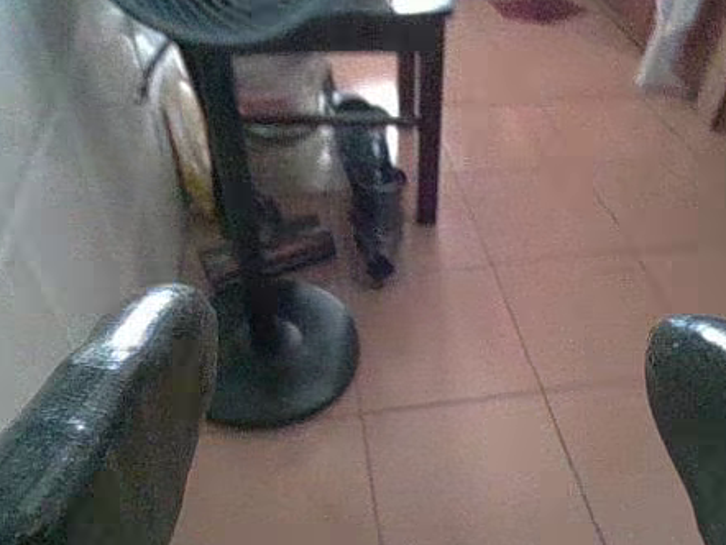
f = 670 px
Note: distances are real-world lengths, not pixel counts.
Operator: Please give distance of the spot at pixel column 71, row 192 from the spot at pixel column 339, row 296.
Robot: ~0.546 metres
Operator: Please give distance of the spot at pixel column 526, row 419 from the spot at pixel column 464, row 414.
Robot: ~0.088 metres
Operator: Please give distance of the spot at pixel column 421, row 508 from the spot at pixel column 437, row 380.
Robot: ~0.198 metres
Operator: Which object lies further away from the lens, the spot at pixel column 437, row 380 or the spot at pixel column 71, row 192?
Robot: the spot at pixel column 437, row 380
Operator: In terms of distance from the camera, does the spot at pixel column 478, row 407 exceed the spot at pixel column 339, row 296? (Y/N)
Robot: N
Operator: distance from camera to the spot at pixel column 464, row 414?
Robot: ~0.941 metres
